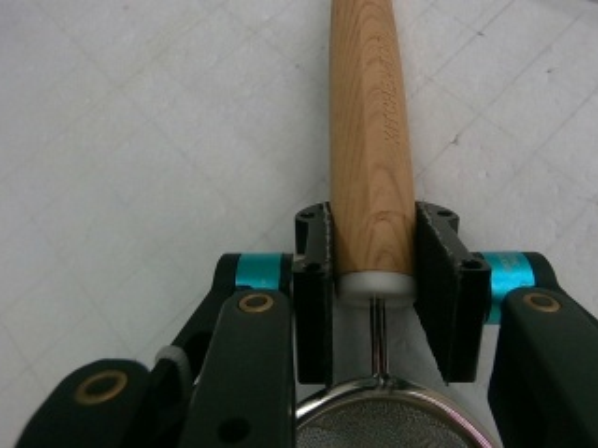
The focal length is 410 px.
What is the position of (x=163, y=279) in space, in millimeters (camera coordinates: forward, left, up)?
(119, 38, -16)

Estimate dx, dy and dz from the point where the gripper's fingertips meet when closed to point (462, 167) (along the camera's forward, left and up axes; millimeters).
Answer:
(1, -29, 23)

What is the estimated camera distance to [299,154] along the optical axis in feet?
0.41

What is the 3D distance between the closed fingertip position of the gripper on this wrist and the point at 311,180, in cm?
2.5

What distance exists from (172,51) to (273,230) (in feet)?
0.26

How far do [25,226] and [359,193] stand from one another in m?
0.11

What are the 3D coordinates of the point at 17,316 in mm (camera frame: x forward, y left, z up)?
(125, 82, -27)

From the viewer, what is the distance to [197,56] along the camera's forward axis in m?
0.14

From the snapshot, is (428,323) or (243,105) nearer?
(428,323)

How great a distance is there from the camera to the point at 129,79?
0.480 ft

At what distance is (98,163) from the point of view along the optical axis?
0.450 ft

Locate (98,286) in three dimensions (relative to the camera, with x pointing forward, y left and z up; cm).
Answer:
(12.3, 5.8, -1.8)

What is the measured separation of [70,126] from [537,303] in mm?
150

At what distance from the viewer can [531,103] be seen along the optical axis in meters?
0.11

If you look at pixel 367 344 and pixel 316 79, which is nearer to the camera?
pixel 367 344

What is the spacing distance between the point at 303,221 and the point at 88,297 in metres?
0.07

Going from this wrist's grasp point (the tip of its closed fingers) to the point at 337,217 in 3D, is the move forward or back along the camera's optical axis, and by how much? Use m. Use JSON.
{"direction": "back", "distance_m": 0.020}

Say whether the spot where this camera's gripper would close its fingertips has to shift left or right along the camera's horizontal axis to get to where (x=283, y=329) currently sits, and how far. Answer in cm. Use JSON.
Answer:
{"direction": "left", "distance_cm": 2.0}

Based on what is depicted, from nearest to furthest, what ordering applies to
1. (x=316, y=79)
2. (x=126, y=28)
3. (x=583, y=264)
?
(x=583, y=264)
(x=316, y=79)
(x=126, y=28)

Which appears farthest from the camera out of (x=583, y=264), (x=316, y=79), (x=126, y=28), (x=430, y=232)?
(x=126, y=28)

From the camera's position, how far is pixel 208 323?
0.07 meters

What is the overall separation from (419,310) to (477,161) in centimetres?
5.1

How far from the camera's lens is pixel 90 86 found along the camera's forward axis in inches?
5.85

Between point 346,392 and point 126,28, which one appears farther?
point 126,28

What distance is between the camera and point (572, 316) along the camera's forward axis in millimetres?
58

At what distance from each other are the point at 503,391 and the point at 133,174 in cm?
11.8

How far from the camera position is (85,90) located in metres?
0.15
